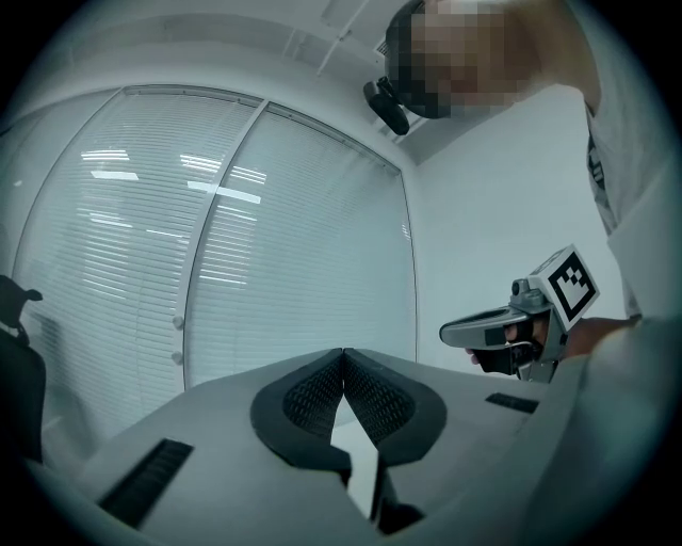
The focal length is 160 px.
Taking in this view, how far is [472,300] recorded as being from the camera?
76.2 cm

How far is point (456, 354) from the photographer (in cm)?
71.2

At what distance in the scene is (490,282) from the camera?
0.701m

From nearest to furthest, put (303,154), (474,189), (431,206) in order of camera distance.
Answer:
1. (303,154)
2. (474,189)
3. (431,206)

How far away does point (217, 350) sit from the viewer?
0.424 meters

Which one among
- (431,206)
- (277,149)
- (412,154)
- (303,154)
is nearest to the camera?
(277,149)

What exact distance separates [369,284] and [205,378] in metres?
0.770

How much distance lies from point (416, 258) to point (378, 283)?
38.5 centimetres

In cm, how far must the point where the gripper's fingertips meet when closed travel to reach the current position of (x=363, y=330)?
65.0

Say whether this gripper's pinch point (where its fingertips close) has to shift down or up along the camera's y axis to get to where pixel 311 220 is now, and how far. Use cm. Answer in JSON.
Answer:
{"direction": "up", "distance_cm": 29.3}

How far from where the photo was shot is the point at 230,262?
0.499m

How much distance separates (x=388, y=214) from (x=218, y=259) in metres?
0.942

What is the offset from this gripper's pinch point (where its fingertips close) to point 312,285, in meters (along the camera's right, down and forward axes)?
(-0.121, -0.007, 0.528)

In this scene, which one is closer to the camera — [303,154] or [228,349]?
[228,349]

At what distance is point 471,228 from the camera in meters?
0.852

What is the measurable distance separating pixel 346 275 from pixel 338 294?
0.326 ft

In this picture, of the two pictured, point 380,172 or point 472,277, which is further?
point 380,172

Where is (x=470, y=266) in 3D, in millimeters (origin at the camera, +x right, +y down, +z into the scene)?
(781, -47, 817)

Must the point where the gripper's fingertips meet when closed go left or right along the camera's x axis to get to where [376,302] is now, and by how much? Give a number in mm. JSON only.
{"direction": "right", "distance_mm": 171}

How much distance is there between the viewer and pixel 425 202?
1.197 m

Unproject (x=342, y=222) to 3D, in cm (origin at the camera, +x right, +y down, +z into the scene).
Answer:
(0.8, -25.6, 77.7)

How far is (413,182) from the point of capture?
4.079 feet

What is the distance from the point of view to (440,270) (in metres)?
0.976

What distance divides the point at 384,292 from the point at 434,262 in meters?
0.499

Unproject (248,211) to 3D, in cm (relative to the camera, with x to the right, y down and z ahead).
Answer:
(-36.1, -24.4, 55.9)

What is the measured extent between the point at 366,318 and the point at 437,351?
50.8 centimetres

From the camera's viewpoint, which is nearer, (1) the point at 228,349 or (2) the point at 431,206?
(1) the point at 228,349
